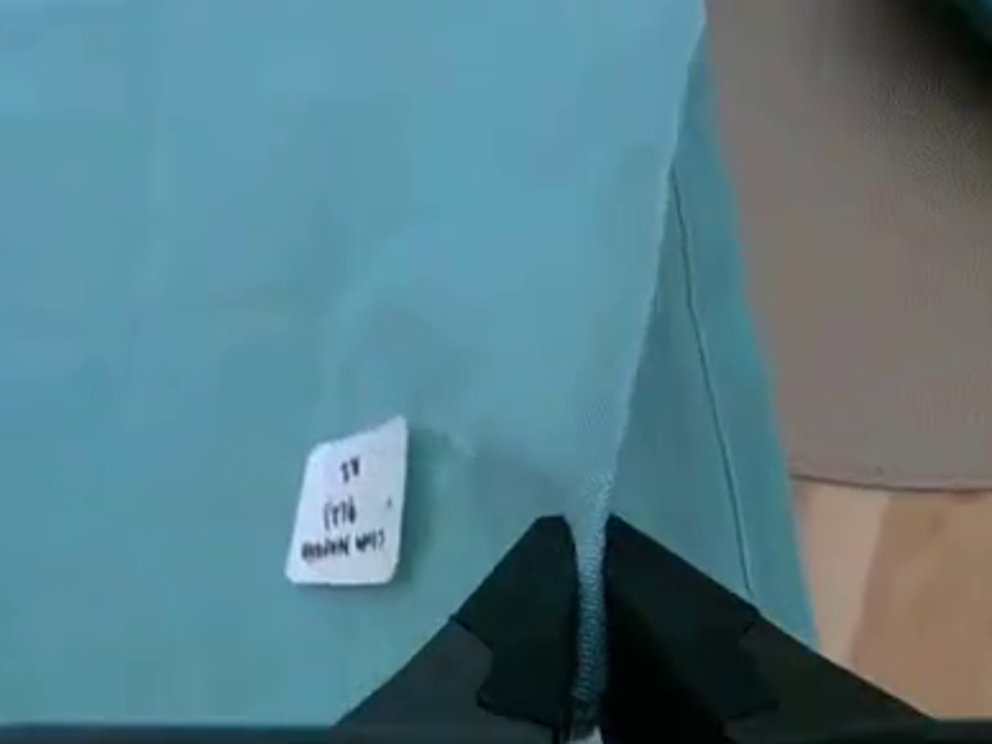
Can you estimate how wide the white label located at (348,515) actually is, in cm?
Roughly 2.7 cm
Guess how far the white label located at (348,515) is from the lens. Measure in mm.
Roughly 209 mm
